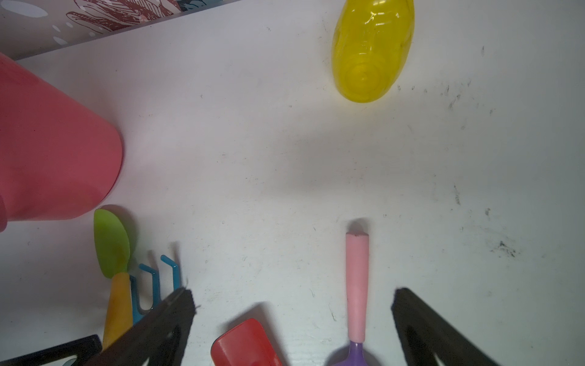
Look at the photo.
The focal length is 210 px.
The pink handle at (356, 239) is at a depth of 22.5 cm.
Centering the claw on the yellow spray bottle at (374, 29) means moving it 7.6 cm to the right and 12.1 cm up.
Moving straight along its axis, the tool tip reaches the level of the yellow spray bottle at (374, 29) after 17.3 cm.
The arm's lateral step to align the jaws with the pink handle at (356, 239) is 6.8 cm to the right.
